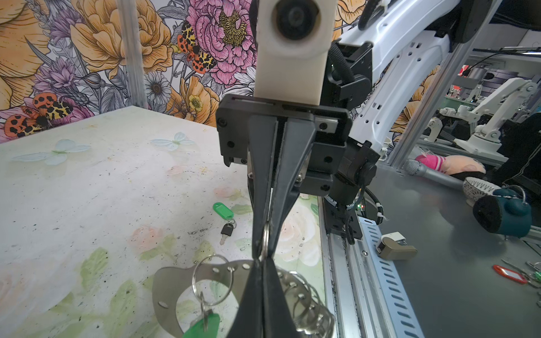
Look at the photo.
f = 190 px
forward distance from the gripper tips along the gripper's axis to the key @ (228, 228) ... 0.189 meters
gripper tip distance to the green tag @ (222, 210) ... 0.289 meters
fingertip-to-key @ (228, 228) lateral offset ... 0.065 meters left
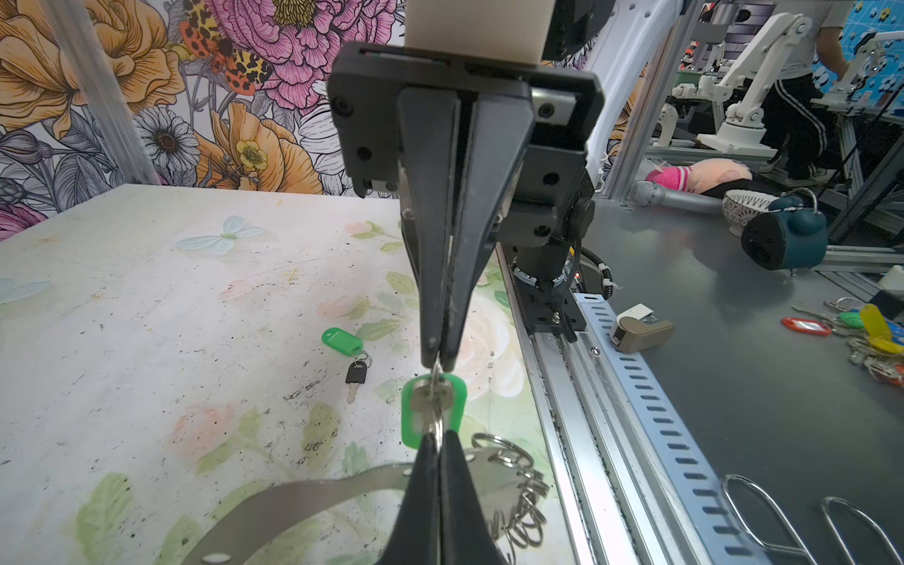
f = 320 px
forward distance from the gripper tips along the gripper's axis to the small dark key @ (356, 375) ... 0.167 meters
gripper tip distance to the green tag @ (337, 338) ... 0.269 meters
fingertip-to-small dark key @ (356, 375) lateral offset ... 0.083 meters left
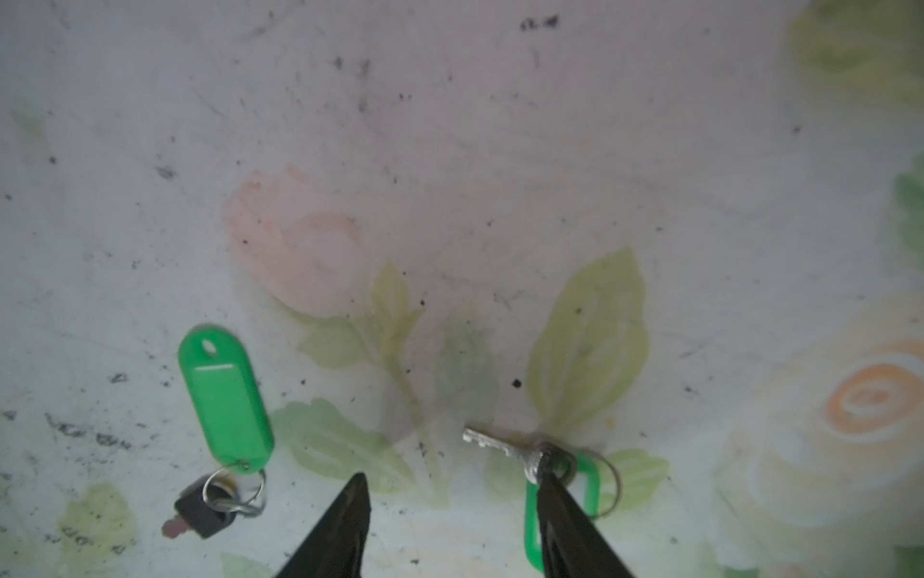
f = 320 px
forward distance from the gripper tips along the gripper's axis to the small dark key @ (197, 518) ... 0.009 meters
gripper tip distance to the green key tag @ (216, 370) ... 0.081 meters
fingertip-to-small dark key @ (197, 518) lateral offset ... 0.094 meters left
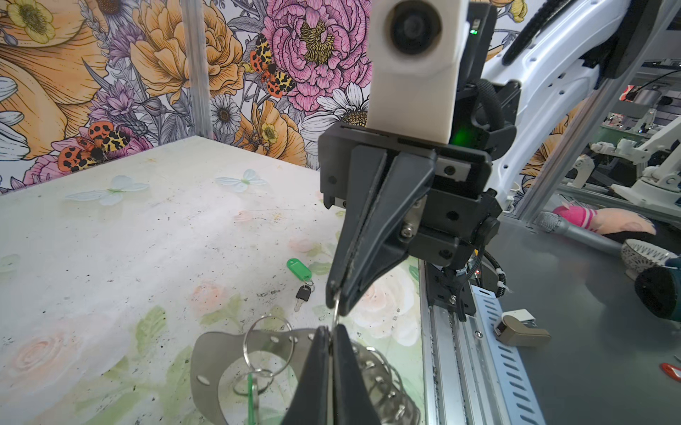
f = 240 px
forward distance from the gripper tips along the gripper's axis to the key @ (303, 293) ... 0.192 meters
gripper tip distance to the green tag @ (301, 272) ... 0.290 meters
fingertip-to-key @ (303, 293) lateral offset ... 0.043 meters left
